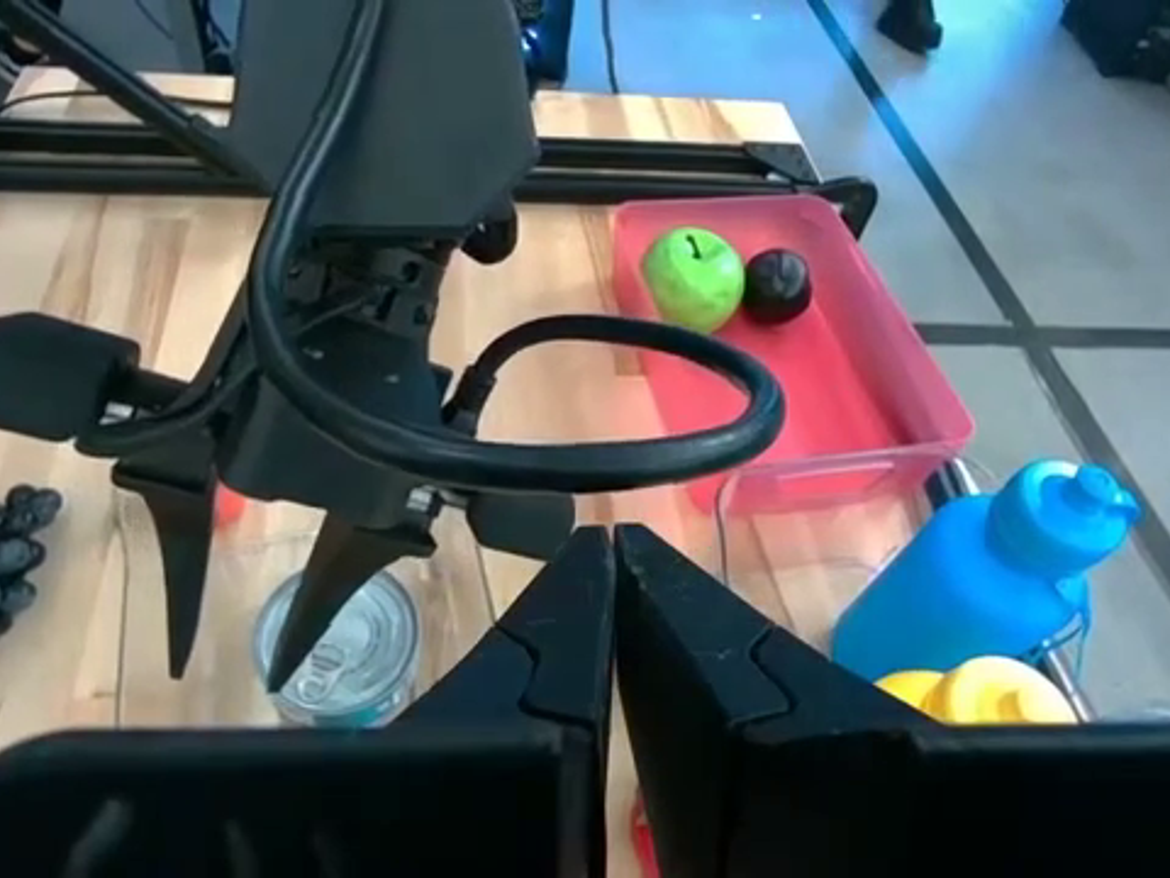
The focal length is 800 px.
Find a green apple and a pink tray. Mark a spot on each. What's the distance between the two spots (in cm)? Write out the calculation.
Green apple: pixel (693, 269), depth ≈ 56.9 cm
Pink tray: pixel (878, 425), depth ≈ 58.8 cm
Offset in the image plane ≈ 18.0 cm
Depth offset = 58.8 − 56.9 = 1.9 cm
Distance = √(offset in the image plane² + depth offset²) = √(18.0² + 1.9²) = 18.1 cm
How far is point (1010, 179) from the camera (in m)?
2.436
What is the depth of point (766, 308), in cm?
61.5
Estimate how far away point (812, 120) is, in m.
2.513
